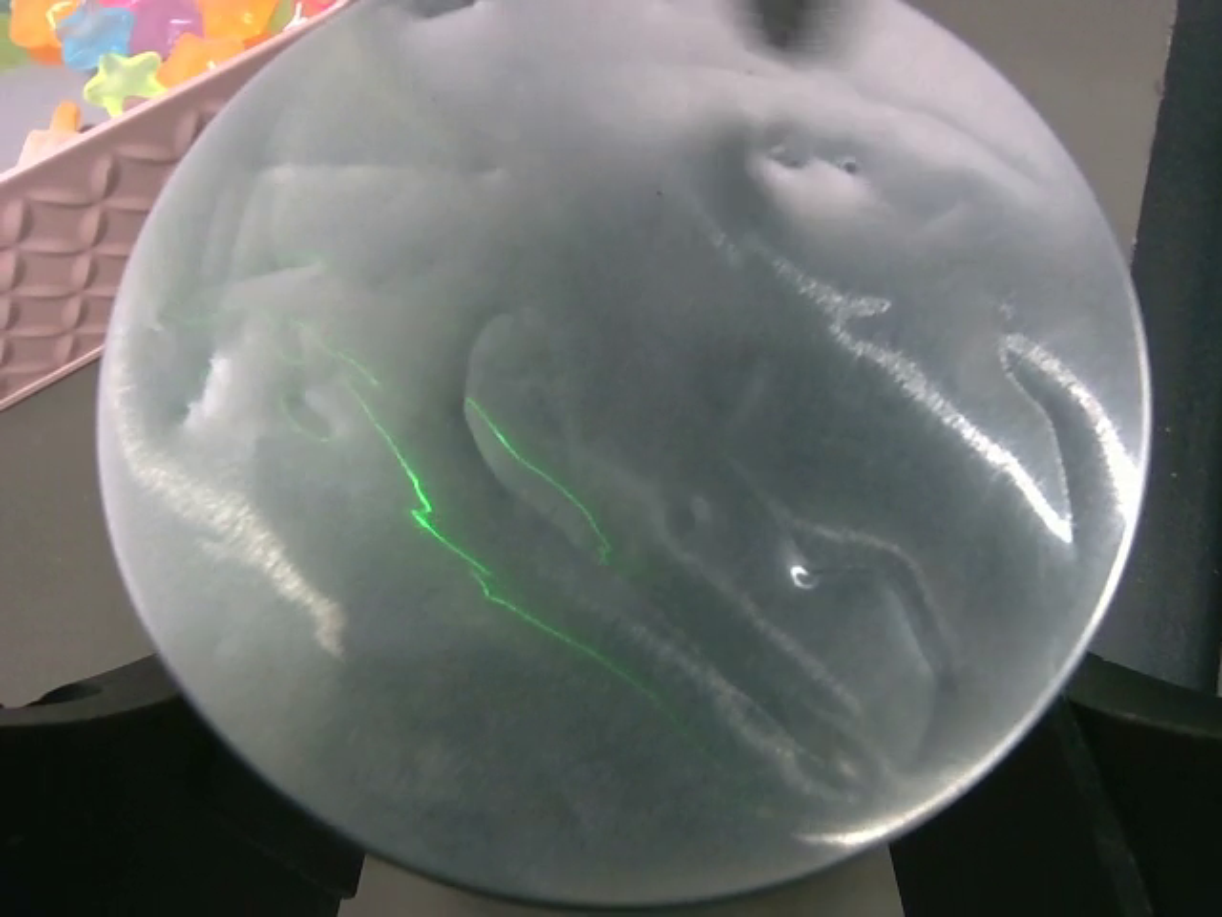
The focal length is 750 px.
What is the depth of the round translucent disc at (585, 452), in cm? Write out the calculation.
Physical size ≈ 8.3 cm
Opposite edges: (98, 452), (1148, 452)
Apparent size = 1148 - 98 = 1050 px
Depth = focal length × physical size / apparent size = 750 × 8.3 / 1050 = 5.9 cm
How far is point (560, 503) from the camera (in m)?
0.058
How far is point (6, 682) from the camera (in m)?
0.152
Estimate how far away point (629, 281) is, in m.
0.062
